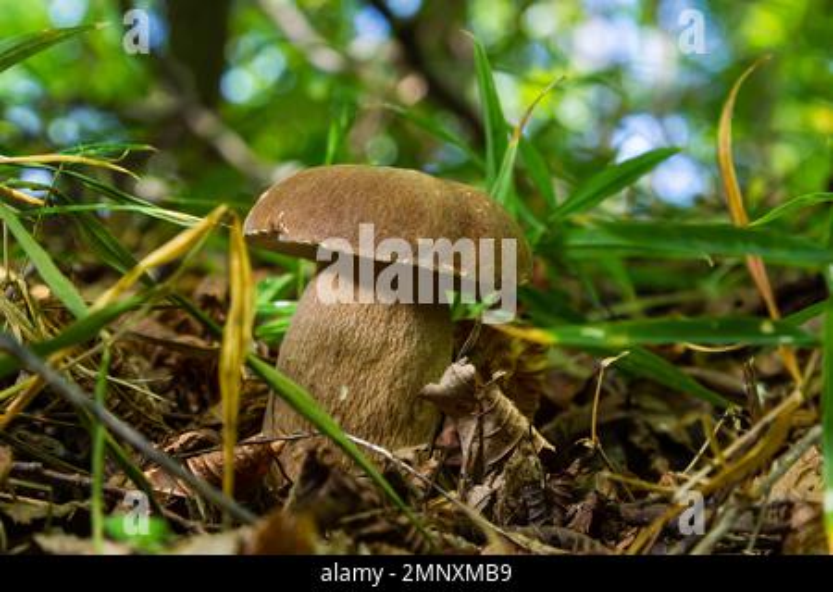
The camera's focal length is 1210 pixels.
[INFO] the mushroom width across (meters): 0.116
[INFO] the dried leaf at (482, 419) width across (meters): 0.024
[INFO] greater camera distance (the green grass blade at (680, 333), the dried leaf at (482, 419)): dried leaf
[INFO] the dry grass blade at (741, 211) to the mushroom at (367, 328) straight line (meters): 0.169
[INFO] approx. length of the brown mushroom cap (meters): 0.106
